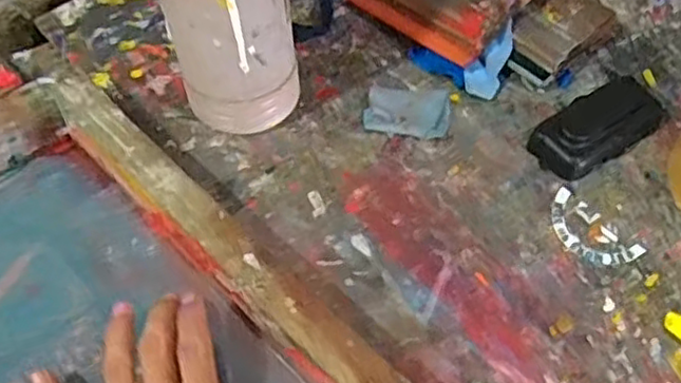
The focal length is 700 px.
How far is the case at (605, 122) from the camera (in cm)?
52.9
